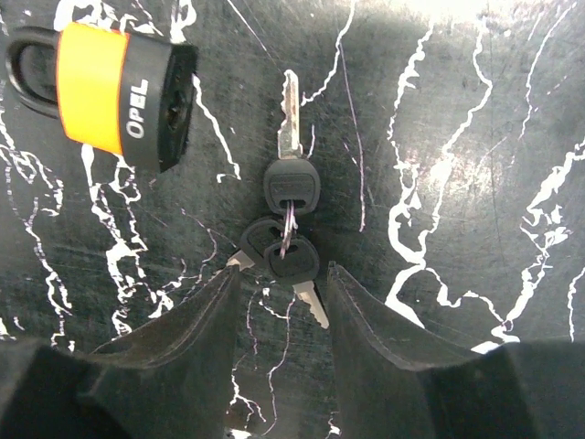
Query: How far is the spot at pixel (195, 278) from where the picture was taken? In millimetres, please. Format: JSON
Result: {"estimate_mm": 189}
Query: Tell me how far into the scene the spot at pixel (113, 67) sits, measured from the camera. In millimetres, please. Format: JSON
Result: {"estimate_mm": 129}
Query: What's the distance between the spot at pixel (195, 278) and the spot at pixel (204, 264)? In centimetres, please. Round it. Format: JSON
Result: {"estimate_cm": 1}
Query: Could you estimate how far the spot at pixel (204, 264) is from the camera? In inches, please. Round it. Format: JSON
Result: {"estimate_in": 7}
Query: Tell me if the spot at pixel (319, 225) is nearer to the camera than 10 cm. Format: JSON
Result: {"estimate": false}
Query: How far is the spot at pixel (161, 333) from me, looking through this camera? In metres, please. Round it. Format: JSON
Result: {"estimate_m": 0.08}
